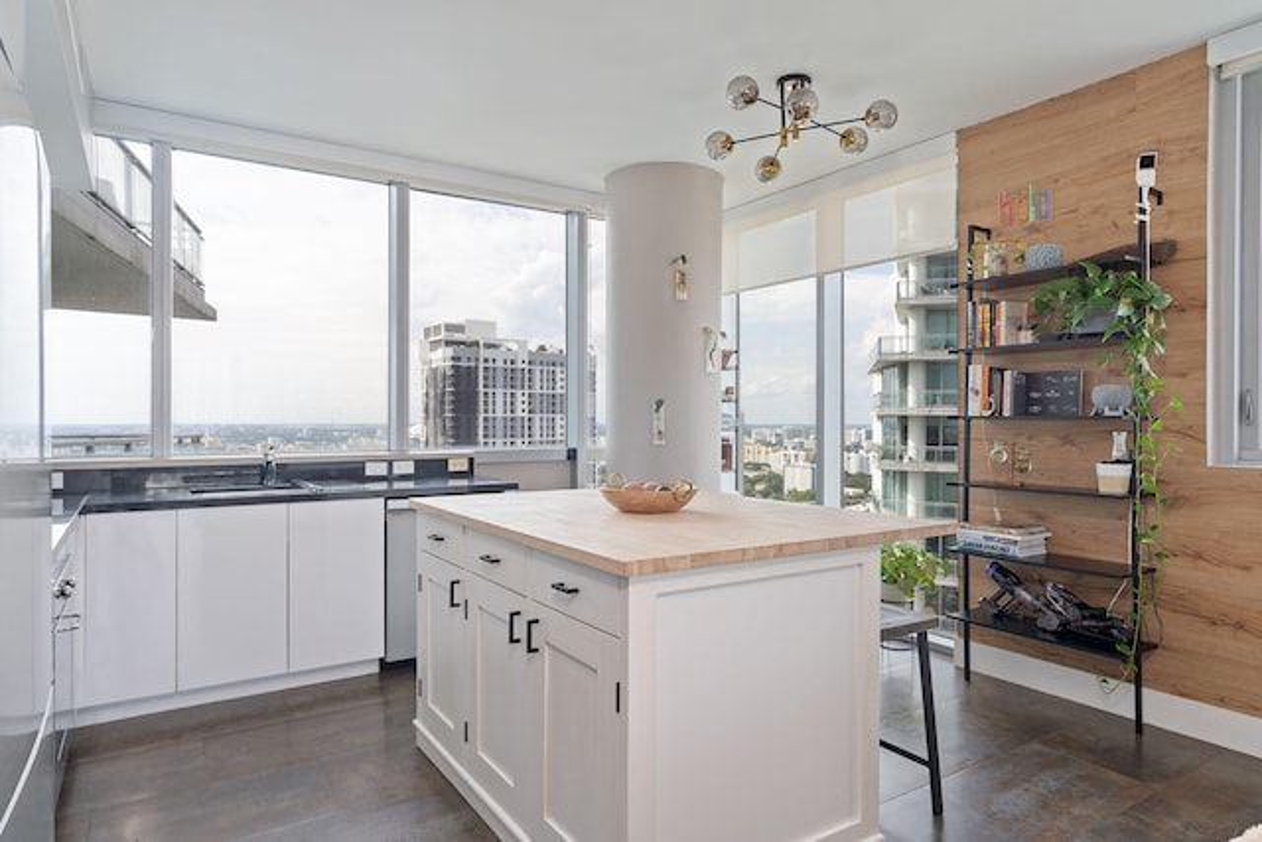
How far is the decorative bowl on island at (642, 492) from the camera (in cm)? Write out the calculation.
Opposite edges: (599, 489), (694, 497)
Physical span ≈ 29.5 cm
Apparent span = √((694 − 599)² + (497 − 489)²) = 95 px
Focal length ≈ 780 px
Distance = focal length × physical span / apparent span = 780 × 29.5 / 95 = 242.2 cm
